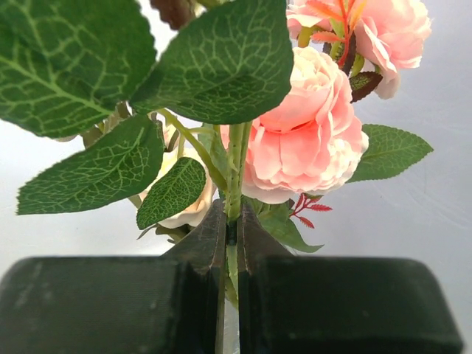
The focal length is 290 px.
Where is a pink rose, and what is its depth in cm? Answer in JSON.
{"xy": [306, 139], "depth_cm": 12.3}
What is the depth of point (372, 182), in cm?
33.5
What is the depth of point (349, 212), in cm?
38.9
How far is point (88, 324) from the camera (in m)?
0.030
